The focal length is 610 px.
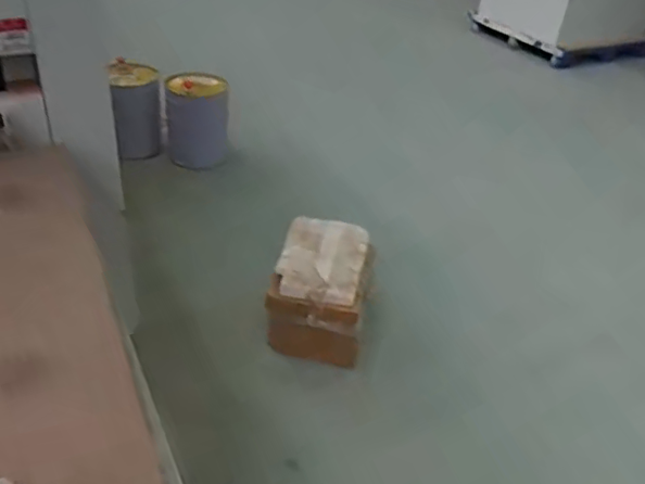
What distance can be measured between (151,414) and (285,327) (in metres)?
1.17

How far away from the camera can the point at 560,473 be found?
1.46 m

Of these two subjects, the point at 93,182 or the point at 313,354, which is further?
the point at 313,354

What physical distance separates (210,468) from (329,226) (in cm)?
86.6

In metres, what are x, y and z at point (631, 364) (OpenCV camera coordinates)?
(1.189, 0.470, 2.359)

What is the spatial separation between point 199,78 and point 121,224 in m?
1.54

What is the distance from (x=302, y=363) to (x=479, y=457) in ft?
2.02

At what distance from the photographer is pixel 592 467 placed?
4.765 ft

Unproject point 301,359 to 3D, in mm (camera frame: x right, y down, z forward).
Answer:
(-66, 366, 1907)

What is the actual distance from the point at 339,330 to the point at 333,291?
12.9cm

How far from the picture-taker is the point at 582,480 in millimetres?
1453

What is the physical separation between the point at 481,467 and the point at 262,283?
809 millimetres

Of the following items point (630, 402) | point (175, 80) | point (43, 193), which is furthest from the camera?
point (175, 80)

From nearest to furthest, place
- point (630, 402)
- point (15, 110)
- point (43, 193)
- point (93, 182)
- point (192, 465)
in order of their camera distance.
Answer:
point (43, 193) < point (15, 110) < point (93, 182) < point (192, 465) < point (630, 402)

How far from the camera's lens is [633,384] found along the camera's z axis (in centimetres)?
226.6

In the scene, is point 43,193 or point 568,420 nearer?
point 43,193

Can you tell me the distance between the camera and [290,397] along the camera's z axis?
185.3 centimetres

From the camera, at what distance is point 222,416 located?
1430 mm

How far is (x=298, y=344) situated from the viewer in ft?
6.18

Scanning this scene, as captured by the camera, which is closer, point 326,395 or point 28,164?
point 28,164

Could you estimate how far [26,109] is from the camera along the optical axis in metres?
1.15

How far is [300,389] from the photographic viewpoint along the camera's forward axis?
186.2 cm

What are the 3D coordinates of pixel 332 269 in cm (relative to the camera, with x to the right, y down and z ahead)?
(3.2, 8.7, 192.2)
